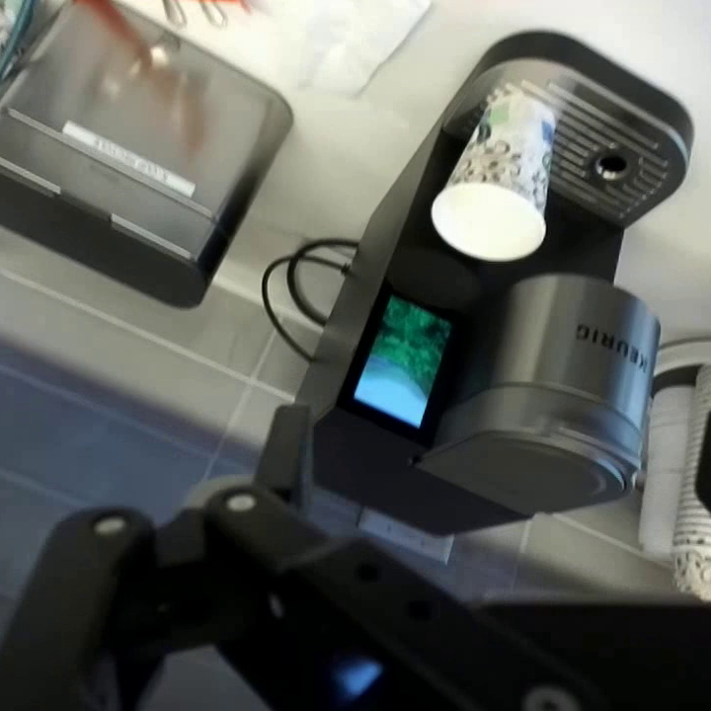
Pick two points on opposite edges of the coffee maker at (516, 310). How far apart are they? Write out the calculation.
Real span ≈ 44.8 cm
Edges: (427, 530), (617, 65)
Span in the image = sqrt((617 - 427)^2 + (530 - 65)^2) = 502 px
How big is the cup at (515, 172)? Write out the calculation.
Real span ≈ 13.4 cm
Edges: (469, 255), (551, 109)
Span in the image = sqrt((551 - 469)^2 + (255 - 109)^2) = 167 px
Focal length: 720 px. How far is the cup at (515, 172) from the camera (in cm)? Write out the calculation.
Distance from the camera = focal length * real span / span in the image = 720 * 13.4 / 167 = 57.8 cm
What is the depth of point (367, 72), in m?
0.657
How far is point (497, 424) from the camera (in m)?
0.465
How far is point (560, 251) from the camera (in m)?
0.639
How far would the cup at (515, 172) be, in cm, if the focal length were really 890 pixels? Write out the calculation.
Distance from the camera = focal length * real span / span in the image = 890 * 13.4 / 167 = 71.4 cm
